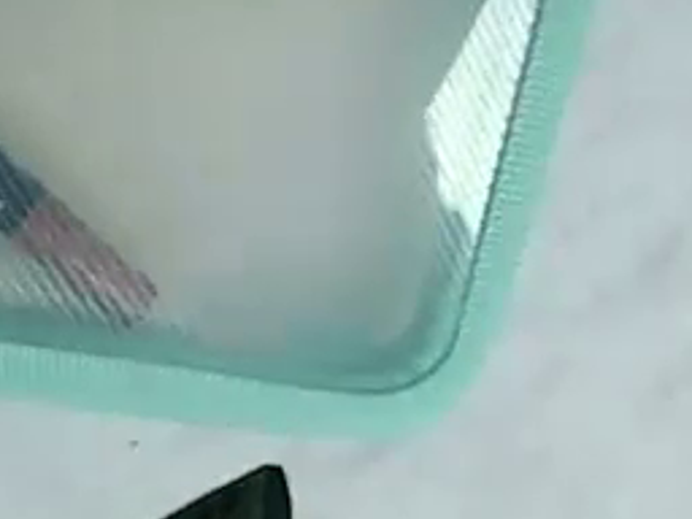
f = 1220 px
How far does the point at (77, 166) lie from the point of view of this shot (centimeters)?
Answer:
About 20.6 centimeters.
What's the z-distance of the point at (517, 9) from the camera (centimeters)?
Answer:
About 22.6 centimeters.
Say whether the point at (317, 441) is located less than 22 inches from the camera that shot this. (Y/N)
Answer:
Y.
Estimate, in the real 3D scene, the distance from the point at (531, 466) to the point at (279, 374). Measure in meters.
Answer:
About 0.059 meters.
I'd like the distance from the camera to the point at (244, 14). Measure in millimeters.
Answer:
About 210 millimeters.
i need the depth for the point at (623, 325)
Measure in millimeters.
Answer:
About 247 millimeters.
